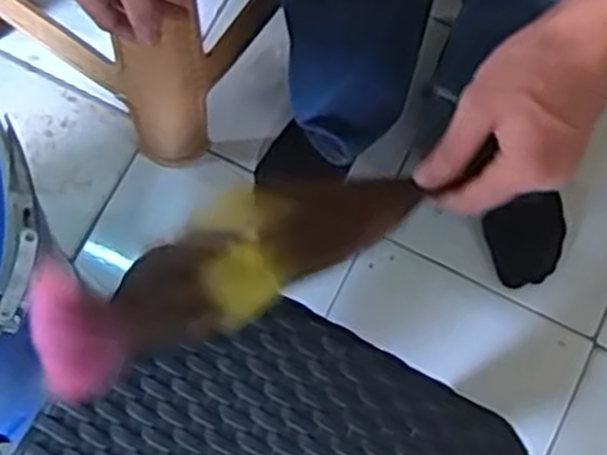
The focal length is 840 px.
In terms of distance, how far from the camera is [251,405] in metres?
0.511

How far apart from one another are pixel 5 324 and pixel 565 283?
71.2cm

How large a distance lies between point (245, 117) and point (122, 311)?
0.583 m

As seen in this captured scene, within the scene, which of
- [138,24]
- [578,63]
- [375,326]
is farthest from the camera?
[375,326]

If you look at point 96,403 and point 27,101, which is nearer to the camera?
point 96,403

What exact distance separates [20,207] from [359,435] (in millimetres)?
258

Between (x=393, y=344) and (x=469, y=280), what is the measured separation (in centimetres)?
12.2

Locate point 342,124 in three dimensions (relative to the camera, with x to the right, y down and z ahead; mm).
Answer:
(42, -116, 958)

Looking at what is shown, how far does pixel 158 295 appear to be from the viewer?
1.685ft

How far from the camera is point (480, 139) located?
0.506 m

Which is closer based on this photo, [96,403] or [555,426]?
[96,403]

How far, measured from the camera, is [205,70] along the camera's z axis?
2.961ft

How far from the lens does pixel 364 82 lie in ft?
2.943

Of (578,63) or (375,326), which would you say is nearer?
(578,63)

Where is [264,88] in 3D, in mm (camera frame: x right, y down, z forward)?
(-50, -175, 1066)

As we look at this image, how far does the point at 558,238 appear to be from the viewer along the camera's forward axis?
1.027m

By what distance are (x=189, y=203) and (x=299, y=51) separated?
0.773ft

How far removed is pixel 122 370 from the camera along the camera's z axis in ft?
1.664

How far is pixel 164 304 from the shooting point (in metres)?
0.512

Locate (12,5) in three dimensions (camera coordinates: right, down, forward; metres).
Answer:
(-0.321, -0.244, 0.916)

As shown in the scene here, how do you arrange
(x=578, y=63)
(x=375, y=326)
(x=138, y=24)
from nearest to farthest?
(x=578, y=63) < (x=138, y=24) < (x=375, y=326)

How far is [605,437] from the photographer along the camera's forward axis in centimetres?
98.9

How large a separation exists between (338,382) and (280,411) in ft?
0.130
